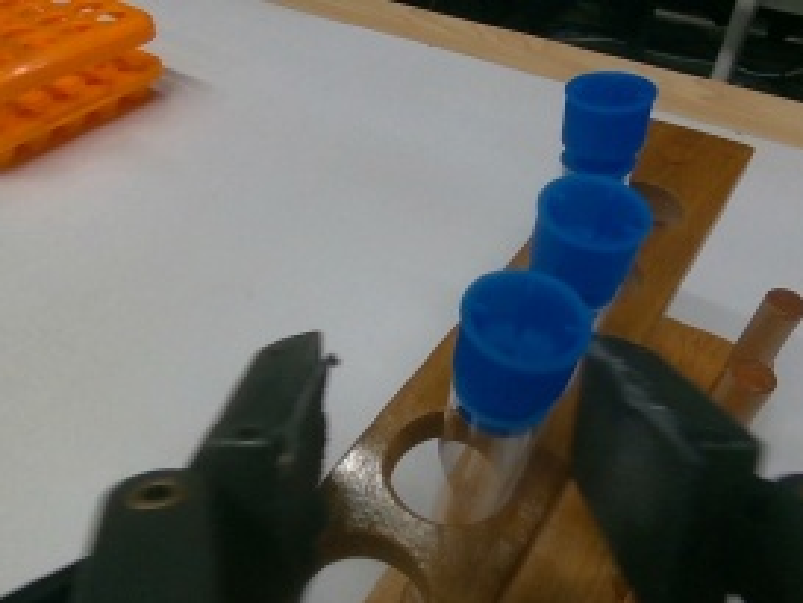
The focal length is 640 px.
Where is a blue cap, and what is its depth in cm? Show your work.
Location: (525, 327)
Edge pixels: (473, 424), (547, 277)
Size in the image = sqrt((547 - 473)^2 + (424 - 277)^2) = 165 px
Real size ≈ 1.8 cm
Depth = focal length * real size / size in the image = 640 * 1.8 / 165 = 7.0 cm
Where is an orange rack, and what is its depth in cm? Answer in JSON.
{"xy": [48, 72], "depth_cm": 32.2}
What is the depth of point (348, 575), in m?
0.186
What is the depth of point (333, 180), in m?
0.322
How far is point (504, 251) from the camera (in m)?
0.281
